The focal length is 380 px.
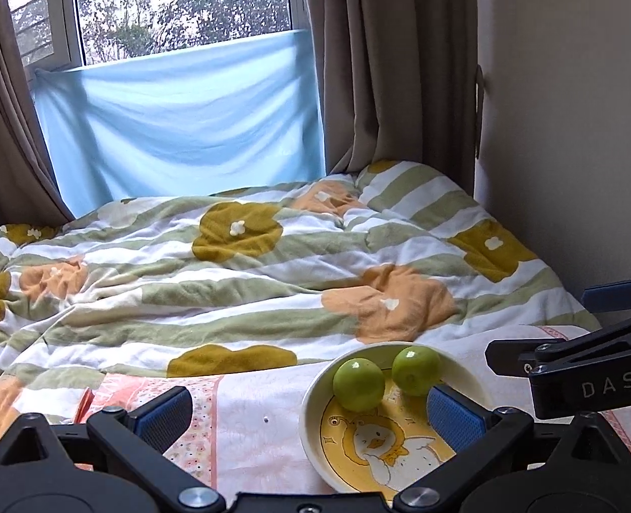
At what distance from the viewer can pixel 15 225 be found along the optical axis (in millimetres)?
1149

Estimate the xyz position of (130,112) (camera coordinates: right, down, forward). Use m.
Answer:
(-0.739, -0.606, 1.315)

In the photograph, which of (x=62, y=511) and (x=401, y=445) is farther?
(x=401, y=445)

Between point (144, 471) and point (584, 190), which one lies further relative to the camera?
point (584, 190)

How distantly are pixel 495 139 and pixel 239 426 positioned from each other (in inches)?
52.73

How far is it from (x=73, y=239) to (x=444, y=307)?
121.3cm

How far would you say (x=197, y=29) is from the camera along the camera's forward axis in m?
1.228

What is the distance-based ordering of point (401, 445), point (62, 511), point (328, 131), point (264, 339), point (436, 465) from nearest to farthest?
point (62, 511) < point (436, 465) < point (401, 445) < point (264, 339) < point (328, 131)

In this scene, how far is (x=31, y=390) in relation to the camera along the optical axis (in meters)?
0.623

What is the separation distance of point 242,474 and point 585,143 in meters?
1.125

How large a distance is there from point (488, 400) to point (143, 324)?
2.411ft

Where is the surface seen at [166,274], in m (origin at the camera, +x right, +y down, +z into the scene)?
(-0.389, 0.041, 0.928)

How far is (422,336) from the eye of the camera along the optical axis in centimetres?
72.3

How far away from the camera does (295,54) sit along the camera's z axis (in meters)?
1.323

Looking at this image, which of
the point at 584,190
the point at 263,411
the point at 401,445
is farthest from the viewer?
the point at 584,190

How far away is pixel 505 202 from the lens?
127.9 cm

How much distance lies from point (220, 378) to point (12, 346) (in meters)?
0.718

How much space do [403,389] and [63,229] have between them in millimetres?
1448

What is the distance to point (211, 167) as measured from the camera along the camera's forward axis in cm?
148.9

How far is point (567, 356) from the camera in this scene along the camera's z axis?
119 millimetres

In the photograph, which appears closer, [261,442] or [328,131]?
[261,442]

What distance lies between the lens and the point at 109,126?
1.319 metres

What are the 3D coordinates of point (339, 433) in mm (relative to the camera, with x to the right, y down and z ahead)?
(25, 177, 349)
